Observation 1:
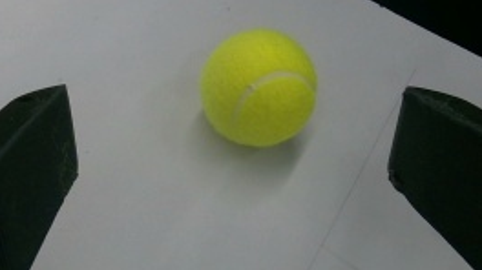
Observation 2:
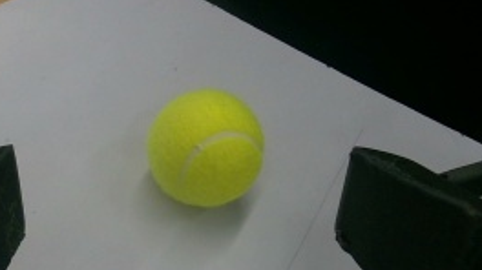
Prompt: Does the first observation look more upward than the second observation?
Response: no

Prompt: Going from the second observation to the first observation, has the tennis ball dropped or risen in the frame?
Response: risen

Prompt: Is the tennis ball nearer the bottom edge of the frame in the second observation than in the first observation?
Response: yes

